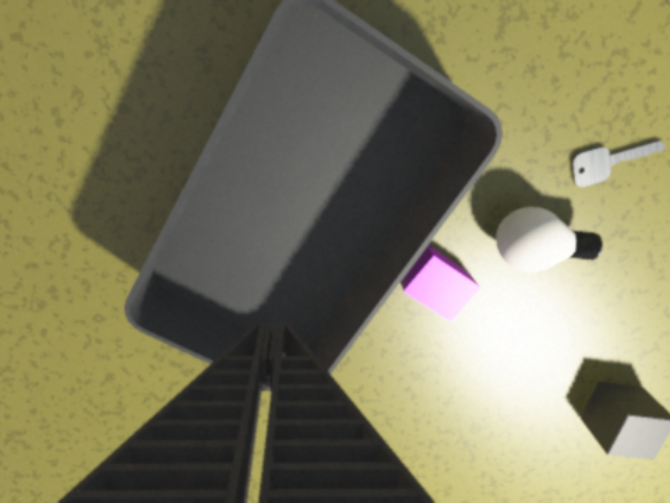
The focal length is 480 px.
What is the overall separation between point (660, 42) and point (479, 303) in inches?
6.88

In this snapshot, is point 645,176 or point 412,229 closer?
point 412,229

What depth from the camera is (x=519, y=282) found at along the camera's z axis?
0.317m

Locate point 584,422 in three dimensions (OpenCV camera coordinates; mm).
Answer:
(181, 125, 360)

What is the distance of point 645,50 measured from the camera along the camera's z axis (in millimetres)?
265

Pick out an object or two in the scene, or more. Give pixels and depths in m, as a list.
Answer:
- tray (311, 189): 0.279 m
- block (440, 284): 0.292 m
- key (603, 159): 0.284 m
- bulb (542, 241): 0.266 m
- cube (627, 421): 0.323 m

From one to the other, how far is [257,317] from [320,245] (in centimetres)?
6.5

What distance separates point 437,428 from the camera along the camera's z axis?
0.361m

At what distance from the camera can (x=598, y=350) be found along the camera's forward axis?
13.46 inches

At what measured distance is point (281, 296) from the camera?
0.306 metres

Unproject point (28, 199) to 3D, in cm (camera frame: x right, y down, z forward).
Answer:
(-17.8, -3.0, 27.3)

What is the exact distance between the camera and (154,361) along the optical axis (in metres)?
0.322

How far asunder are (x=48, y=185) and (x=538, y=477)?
40.7 cm

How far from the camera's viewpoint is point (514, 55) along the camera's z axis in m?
0.261

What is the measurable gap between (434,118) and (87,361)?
271 mm

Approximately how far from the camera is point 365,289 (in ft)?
0.938
